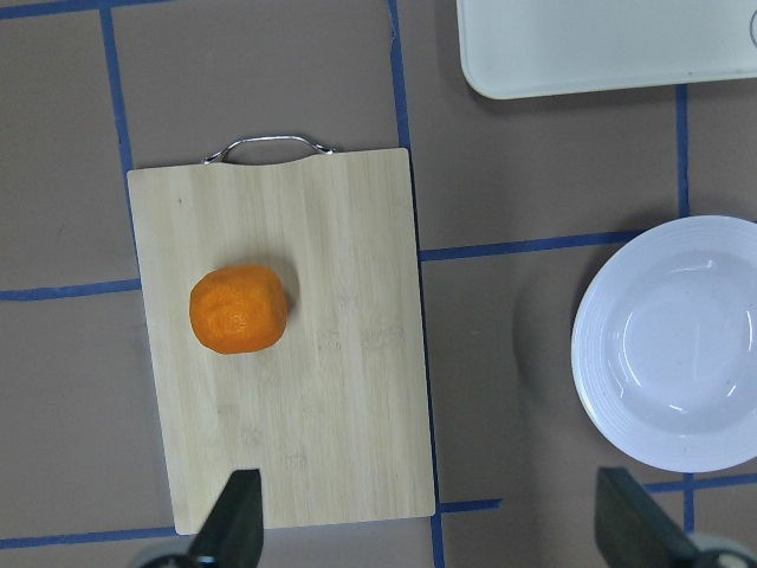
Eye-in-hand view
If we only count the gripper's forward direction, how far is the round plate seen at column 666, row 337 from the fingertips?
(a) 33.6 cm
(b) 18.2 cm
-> (a)
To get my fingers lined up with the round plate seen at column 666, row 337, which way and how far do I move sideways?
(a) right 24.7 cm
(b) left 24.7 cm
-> (a)
